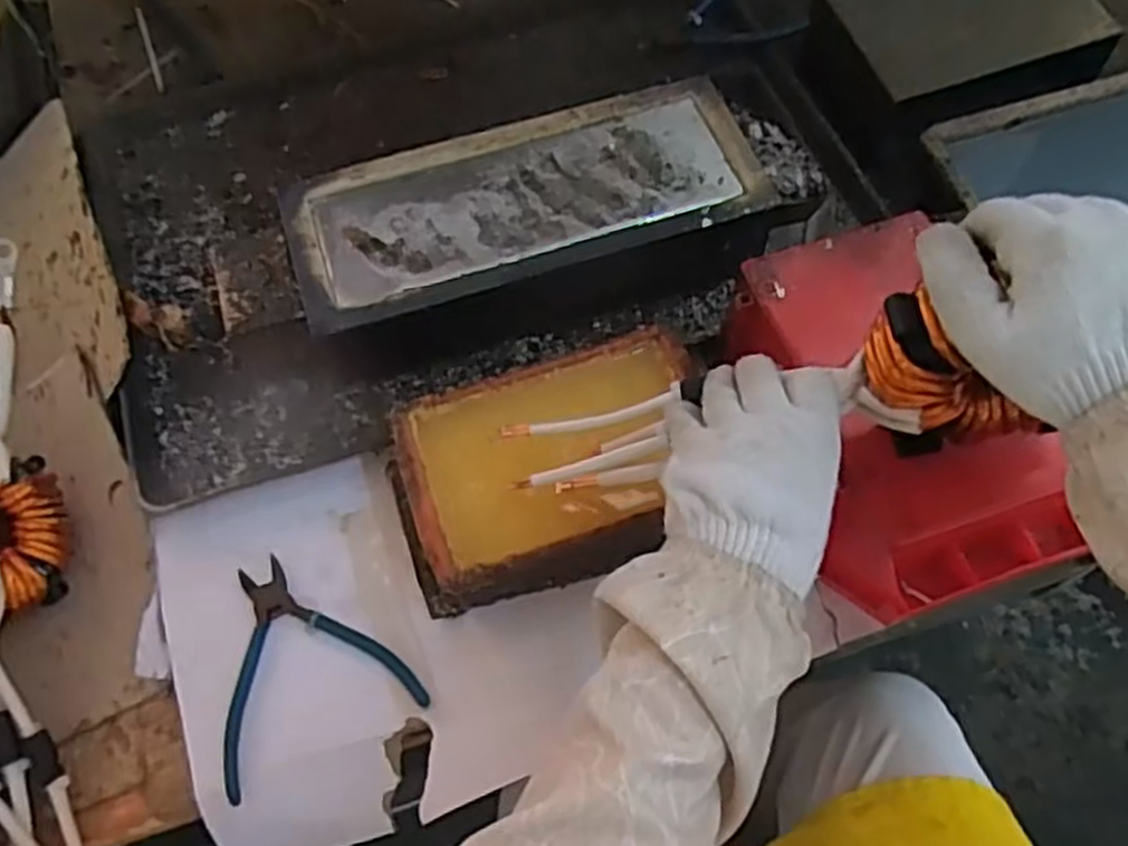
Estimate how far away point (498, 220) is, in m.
0.639
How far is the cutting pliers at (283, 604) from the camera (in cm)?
57.0
